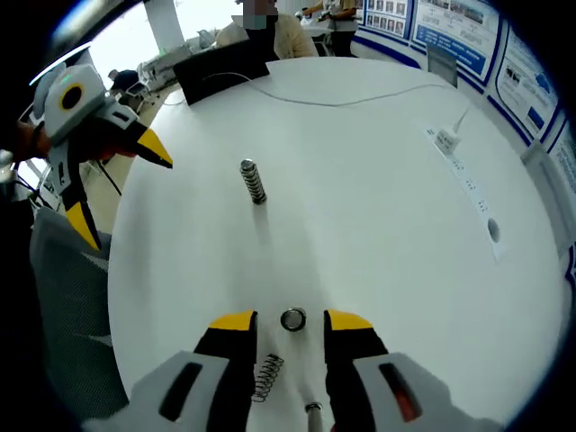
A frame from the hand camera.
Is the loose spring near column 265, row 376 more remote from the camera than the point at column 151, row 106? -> no
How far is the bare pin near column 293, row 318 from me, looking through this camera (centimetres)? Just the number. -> 10.6
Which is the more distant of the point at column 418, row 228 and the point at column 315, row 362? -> point at column 418, row 228
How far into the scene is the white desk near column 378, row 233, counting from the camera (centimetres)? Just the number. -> 18.4
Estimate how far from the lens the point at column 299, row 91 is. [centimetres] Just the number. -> 32.6
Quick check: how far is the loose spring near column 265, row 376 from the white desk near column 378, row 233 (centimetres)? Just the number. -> 17.9
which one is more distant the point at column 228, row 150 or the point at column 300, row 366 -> point at column 228, row 150
